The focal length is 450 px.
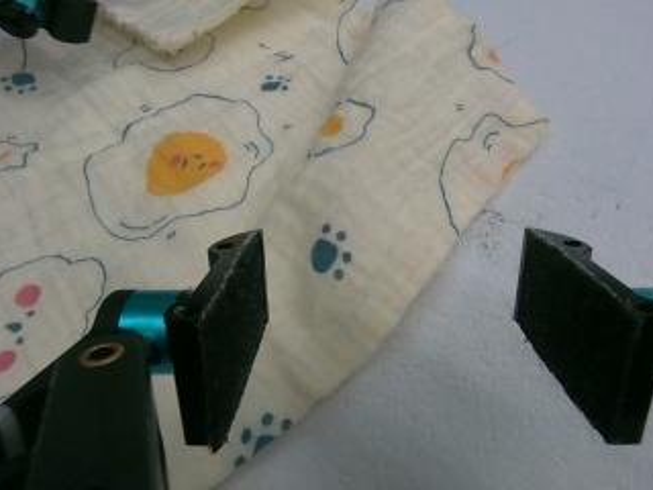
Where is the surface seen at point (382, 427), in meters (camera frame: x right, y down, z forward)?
(0.015, 0.050, 0.120)

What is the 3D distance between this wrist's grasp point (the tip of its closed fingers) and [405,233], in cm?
4.2

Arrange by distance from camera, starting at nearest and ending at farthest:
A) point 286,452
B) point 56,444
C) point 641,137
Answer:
point 56,444 → point 286,452 → point 641,137

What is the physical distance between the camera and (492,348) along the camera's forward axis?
0.428 ft

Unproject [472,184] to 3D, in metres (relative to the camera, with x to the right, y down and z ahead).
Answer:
(0.056, -0.023, 0.167)

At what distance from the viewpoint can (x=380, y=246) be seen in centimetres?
14.7

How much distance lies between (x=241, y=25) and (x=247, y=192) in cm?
12.8

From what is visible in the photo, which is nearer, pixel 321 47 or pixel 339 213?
pixel 339 213

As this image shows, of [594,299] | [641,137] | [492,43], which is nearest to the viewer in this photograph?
[594,299]

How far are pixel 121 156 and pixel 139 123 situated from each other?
22mm

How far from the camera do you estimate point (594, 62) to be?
0.208 meters

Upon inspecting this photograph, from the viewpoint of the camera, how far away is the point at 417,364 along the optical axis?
13.0 cm

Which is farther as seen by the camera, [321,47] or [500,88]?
[321,47]

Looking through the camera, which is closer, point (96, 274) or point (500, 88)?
point (96, 274)

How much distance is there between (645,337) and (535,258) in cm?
3.0

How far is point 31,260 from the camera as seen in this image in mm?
168

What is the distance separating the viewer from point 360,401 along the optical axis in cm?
12.5

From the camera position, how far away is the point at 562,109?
0.622ft

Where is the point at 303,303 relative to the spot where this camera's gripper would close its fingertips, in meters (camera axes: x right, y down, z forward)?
(-0.021, 0.012, 0.032)

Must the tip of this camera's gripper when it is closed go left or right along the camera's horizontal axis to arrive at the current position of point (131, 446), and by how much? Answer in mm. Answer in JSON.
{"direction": "left", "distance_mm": 36}

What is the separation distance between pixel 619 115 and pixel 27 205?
251 mm

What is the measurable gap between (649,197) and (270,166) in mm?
146

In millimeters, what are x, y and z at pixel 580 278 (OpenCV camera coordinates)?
(45, 6, 76)

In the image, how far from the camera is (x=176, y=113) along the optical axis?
0.697 feet

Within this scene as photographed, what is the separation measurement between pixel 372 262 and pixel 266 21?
17.7 centimetres

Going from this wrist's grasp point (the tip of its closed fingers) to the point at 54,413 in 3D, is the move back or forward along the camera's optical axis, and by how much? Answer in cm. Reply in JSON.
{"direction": "back", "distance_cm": 5.6}

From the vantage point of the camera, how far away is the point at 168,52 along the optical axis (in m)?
0.239
